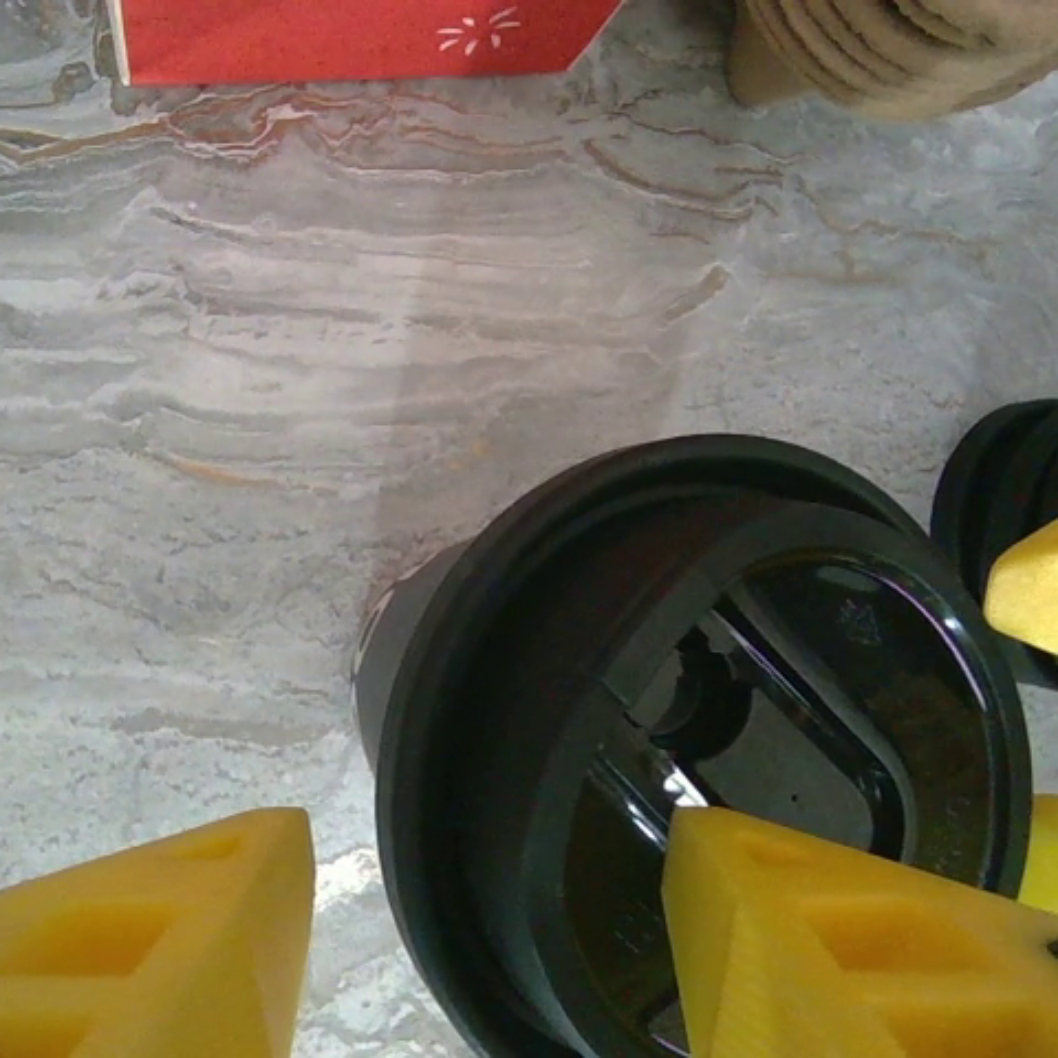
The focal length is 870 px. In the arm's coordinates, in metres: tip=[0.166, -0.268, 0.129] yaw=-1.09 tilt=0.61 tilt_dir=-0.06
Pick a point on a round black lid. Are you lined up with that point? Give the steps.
Round black lid: at (710, 750)
Where the gripper would land, going straight down: (490, 855)
Offset right in the image ≈ 0.024 m
Offset up in the image ≈ 0.010 m
Image right, in the arm's axes = (cos(yaw), sin(yaw)) = (cos(-1.09), sin(-1.09)) = (0.462, -0.887)
Image up, in the arm's axes = (-sin(yaw), cos(yaw)) = (0.887, 0.462)
Move = offset right × image right + offset up × image up = 0.024 × (0.462, -0.887) + 0.010 × (0.887, 0.462) = (0.020, -0.017) m
Goal = tip + move = (0.166, -0.268) + (0.020, -0.017) = (0.186, -0.285) m
Length of the move = √(0.020² + (-0.017)²) = 0.026 m
Lined up (within 0.02 m)? 0.026 ≥ 0.02, so no
